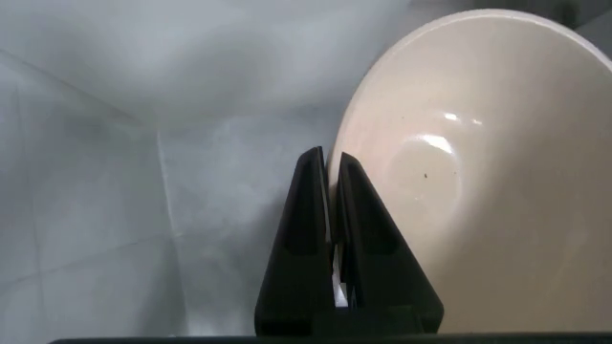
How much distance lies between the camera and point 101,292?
0.424m

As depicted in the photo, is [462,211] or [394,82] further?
[462,211]

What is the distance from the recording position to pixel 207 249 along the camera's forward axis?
701 mm

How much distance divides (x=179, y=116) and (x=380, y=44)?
0.345 metres

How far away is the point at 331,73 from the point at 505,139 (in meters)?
0.360

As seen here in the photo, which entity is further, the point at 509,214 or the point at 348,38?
the point at 348,38

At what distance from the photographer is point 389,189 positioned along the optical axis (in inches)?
6.17

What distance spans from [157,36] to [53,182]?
8.68 inches

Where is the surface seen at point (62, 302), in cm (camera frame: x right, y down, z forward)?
(-27.4, 14.4, 35.1)

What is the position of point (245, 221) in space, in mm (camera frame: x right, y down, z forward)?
(-135, 103, 708)

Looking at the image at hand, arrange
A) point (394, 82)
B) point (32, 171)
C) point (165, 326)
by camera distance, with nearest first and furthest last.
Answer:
point (394, 82) → point (32, 171) → point (165, 326)

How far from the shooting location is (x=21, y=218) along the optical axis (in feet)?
1.024

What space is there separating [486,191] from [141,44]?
319 millimetres

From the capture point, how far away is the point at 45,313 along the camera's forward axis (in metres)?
0.326

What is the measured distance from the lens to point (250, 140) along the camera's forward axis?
71.4 centimetres

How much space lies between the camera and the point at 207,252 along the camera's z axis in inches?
27.59

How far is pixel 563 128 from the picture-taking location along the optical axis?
143mm

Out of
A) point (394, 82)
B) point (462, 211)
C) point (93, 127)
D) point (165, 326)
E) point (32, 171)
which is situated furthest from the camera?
point (165, 326)

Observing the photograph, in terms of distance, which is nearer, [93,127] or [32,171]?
[32,171]

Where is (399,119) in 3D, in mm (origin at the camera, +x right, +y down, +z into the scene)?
(45, -26, 148)

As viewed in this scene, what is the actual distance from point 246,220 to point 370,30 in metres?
0.485

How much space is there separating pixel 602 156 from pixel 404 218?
0.290 feet

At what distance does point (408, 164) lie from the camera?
0.159 m
